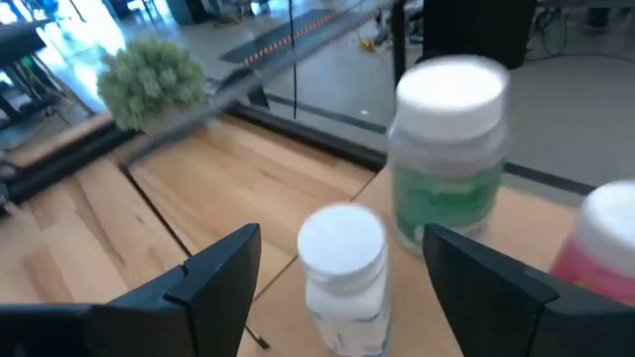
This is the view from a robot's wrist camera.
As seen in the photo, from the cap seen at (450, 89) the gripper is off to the left.
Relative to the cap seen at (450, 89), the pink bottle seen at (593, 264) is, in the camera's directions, 2.4 inches right, 3.2 inches down and 0.4 inches back.
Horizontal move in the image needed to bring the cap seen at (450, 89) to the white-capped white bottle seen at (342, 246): left.
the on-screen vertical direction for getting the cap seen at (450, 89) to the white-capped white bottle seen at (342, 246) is down
